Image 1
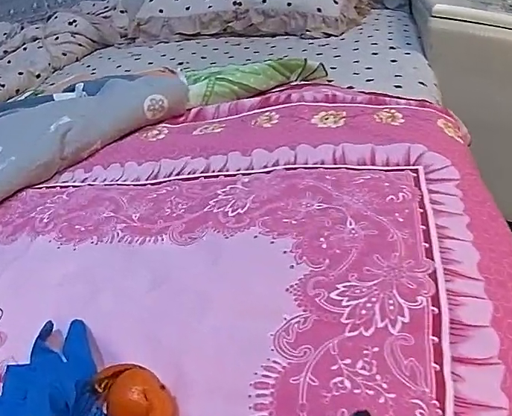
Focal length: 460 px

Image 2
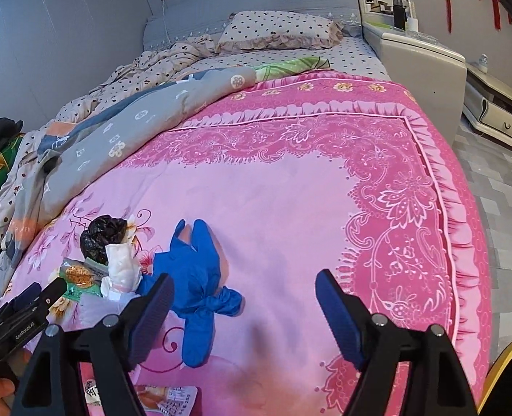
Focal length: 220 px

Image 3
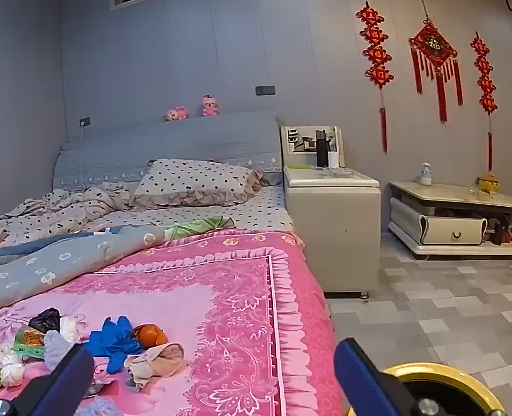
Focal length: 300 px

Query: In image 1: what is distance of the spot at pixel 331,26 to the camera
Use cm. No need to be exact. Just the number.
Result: 134
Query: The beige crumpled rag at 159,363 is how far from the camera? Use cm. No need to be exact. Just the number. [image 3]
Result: 35
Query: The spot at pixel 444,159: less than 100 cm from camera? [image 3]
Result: No
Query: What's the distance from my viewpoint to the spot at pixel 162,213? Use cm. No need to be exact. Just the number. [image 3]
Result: 167
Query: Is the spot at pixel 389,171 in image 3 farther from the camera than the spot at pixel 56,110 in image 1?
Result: Yes
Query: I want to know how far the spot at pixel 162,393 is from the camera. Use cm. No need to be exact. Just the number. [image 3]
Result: 31
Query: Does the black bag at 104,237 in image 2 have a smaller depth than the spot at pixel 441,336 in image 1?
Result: Yes
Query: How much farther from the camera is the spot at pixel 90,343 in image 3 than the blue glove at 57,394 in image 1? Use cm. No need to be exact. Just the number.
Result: 15
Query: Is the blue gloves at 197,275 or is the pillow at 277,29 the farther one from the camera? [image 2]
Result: pillow
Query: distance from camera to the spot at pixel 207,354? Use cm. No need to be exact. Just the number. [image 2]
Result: 17
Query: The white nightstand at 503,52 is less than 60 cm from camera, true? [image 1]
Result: No
